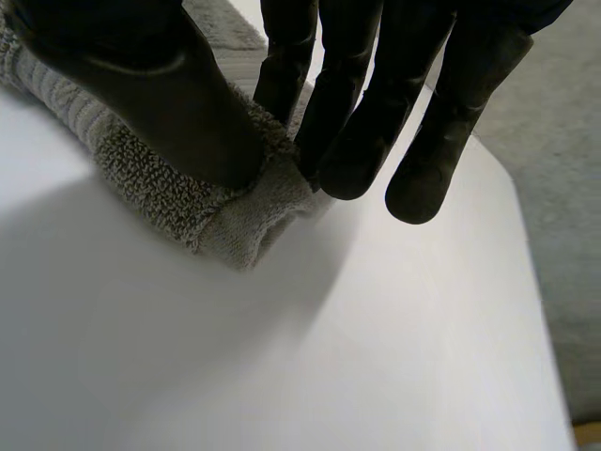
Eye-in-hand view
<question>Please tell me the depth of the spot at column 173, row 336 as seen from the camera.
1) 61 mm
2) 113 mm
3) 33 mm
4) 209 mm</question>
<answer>2</answer>
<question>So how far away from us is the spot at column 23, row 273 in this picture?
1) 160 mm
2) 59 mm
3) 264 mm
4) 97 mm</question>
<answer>4</answer>
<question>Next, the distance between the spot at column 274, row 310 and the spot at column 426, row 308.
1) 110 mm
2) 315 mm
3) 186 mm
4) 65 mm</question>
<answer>1</answer>
